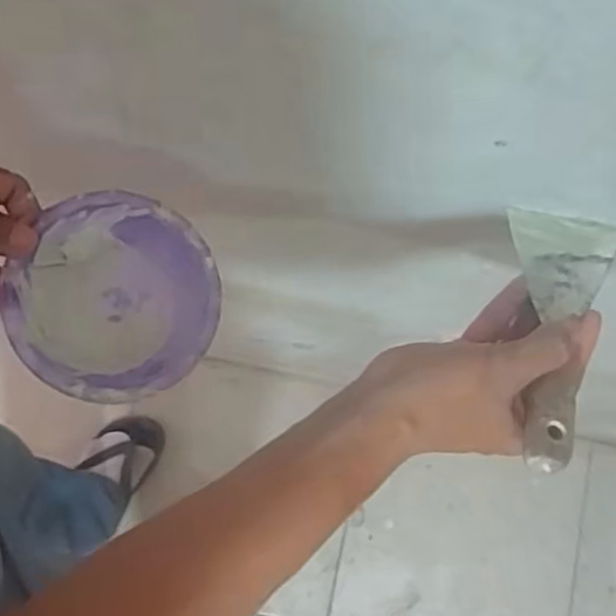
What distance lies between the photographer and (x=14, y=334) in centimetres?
46.5

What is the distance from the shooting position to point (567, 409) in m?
0.414

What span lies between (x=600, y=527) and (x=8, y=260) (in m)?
1.156

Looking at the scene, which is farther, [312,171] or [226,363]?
[226,363]

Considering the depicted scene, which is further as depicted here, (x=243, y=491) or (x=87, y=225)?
(x=87, y=225)

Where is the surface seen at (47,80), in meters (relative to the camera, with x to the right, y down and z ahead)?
(-0.152, -0.132, 0.461)

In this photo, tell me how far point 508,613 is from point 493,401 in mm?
1016

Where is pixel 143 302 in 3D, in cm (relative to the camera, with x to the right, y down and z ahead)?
(-11.3, -0.3, 53.6)

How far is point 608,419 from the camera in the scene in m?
1.146

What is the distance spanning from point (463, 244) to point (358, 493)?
10.49 inches

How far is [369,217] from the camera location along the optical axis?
57.1 centimetres

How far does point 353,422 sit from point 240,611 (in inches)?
4.22

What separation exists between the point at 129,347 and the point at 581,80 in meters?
0.329

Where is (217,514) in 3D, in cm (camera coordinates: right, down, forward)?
(-4.4, 9.9, 36.9)

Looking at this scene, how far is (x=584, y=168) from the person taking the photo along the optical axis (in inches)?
16.60

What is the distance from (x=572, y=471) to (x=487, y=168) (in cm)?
99.8

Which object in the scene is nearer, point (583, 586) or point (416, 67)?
point (416, 67)

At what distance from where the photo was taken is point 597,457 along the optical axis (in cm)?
131.3

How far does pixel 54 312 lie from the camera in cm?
51.4

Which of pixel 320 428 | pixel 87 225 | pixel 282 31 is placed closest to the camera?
pixel 282 31

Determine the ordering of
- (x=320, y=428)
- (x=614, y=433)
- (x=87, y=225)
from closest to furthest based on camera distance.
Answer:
(x=320, y=428)
(x=87, y=225)
(x=614, y=433)

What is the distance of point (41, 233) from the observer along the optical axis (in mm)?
478

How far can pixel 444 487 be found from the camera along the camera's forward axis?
1323 mm
